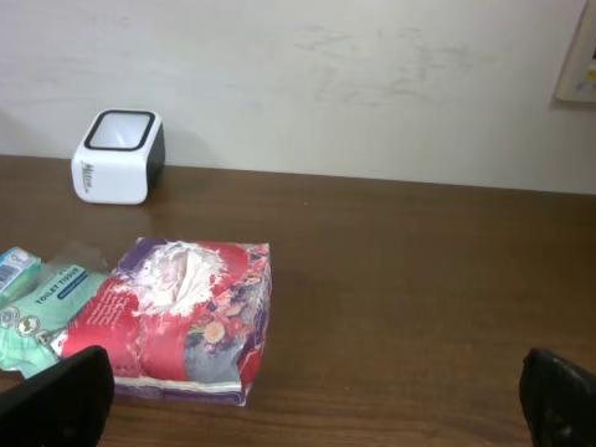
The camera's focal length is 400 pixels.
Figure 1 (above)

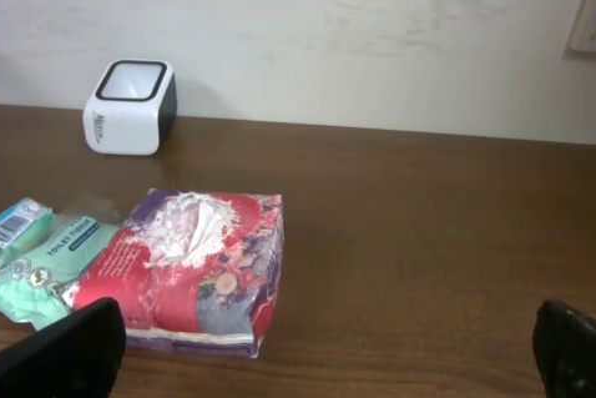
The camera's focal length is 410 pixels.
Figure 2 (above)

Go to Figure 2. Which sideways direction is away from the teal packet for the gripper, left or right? Right.
